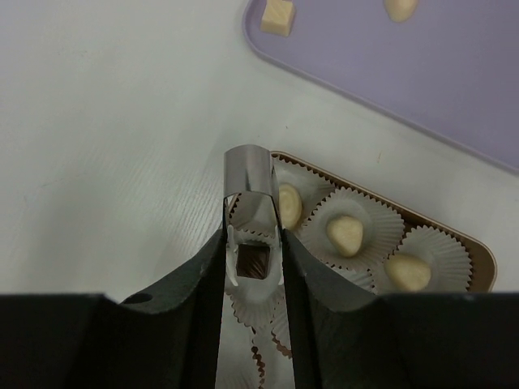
30 cm forward along the gripper axis — would that still leave it short of the purple tray near [439, 70]? Return a boolean.
False
Is the purple tray near [439, 70] further left than the gripper is? Return a boolean.
False
Is the white paper cup near [314, 190] positioned less than 20 cm from the arm's fingertips? Return a boolean.
True
